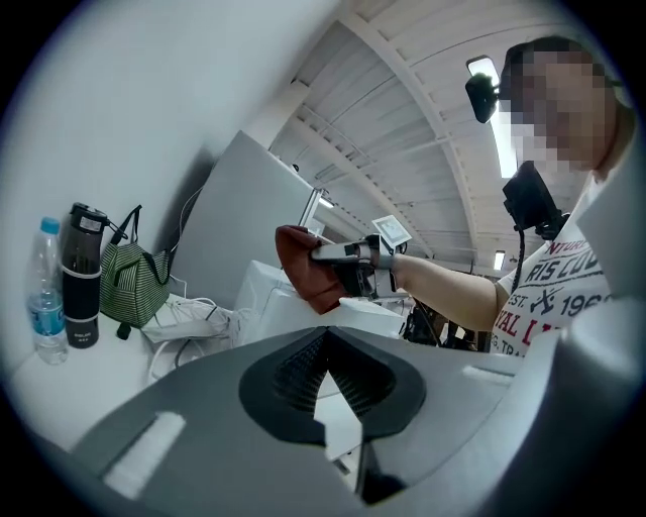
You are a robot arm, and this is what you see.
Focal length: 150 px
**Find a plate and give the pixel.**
This image doesn't seem to have a plate in it.

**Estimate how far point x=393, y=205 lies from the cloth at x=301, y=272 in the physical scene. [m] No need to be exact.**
3.4 m.

